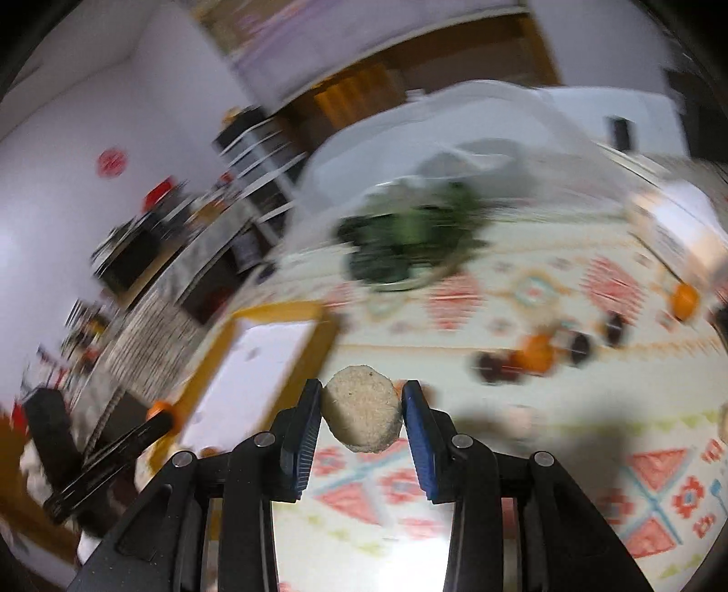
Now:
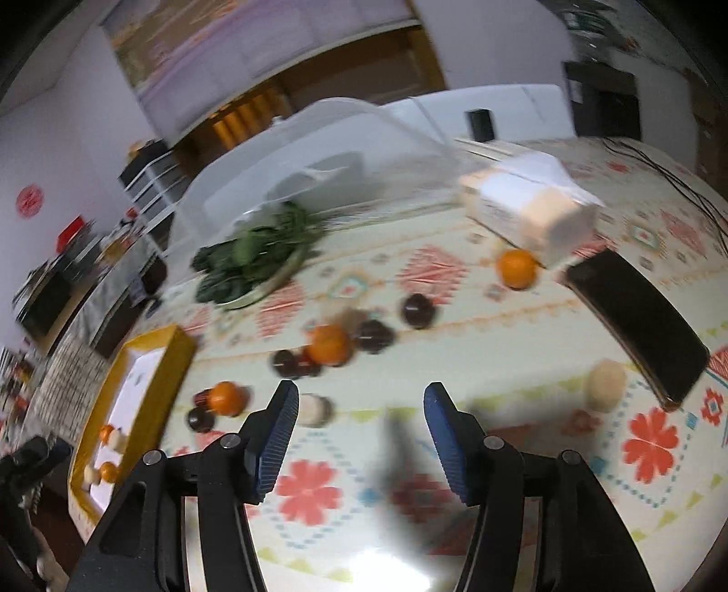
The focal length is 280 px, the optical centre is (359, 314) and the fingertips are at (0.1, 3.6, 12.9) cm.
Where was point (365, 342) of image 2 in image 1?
[574, 355]
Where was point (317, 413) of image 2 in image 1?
[527, 425]
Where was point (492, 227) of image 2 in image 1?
[656, 252]
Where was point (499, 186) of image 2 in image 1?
[670, 216]
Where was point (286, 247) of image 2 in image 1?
[459, 233]
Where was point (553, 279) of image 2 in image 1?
[705, 317]
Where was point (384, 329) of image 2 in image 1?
[586, 343]
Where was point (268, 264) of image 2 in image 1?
[443, 248]
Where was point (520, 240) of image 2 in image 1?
[683, 273]
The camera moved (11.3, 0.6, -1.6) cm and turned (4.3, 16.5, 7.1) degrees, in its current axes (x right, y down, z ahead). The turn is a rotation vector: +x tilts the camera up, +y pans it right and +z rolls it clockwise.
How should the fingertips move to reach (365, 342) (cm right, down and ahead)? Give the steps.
Match in image 1: (574, 355)
Lens distortion: too large to triangulate
Depth ~ 22.6 cm
Right of the camera = (x - centre x) * depth / focal length = (365 - 359) * 22.6 / 280 = 0.5 cm
Down from the camera = (y - centre y) * depth / focal length = (342 - 314) * 22.6 / 280 = 2.3 cm
From the fingertips = (right, down, depth) - fingertips = (0.5, 2.3, 22.6) - (0.1, 3.6, 12.9) = (0.4, -1.3, 9.7) cm
Between the fingers? no
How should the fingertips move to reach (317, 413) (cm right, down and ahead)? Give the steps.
Match in image 1: (527, 425)
Lens distortion: too large to triangulate
Depth ~ 19.9 cm
Right of the camera ~ -3.1 cm
Down from the camera ~ 7.4 cm
From the fingertips = (right, down, depth) - fingertips = (-3.1, 7.4, 19.9) - (0.1, 3.6, 12.9) = (-3.2, 3.8, 7.0) cm
Between the fingers? no
